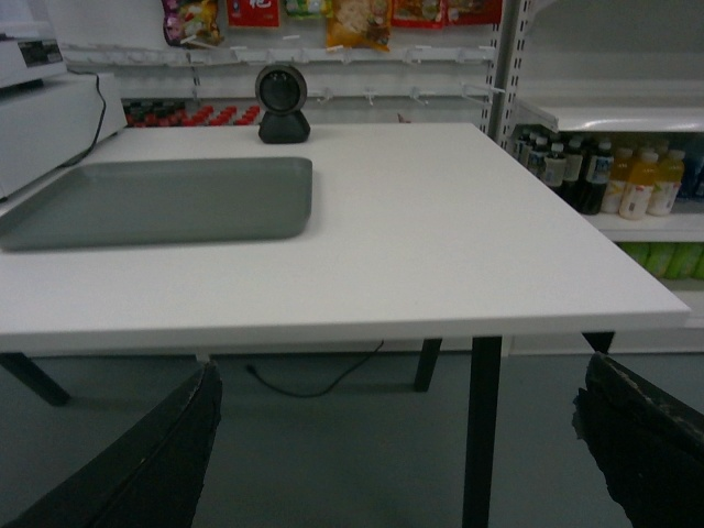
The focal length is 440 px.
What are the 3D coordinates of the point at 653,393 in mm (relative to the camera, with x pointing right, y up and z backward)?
(58, -24, -86)

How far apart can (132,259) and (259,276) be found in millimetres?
140

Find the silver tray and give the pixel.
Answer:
(160,202)

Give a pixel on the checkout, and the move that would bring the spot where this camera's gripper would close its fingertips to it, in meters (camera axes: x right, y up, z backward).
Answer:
(441, 242), offset (0.079, 0.056, -0.375)

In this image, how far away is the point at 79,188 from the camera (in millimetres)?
616

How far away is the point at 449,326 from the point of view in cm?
36.7

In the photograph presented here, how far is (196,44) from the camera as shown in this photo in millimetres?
1235

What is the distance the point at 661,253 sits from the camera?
1.409 metres

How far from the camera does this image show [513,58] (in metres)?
1.318

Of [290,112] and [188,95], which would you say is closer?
[290,112]

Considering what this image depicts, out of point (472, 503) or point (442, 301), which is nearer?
point (442, 301)

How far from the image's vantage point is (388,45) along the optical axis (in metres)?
1.270

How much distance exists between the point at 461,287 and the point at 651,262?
4.373ft

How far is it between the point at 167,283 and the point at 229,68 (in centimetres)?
111.4

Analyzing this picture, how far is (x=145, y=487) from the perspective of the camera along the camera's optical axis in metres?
0.069

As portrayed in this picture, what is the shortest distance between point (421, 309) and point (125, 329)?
0.241m

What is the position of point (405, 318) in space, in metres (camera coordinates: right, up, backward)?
(0.037, -0.037, -0.362)

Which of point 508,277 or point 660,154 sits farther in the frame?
point 660,154

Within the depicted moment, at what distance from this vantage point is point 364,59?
1296mm
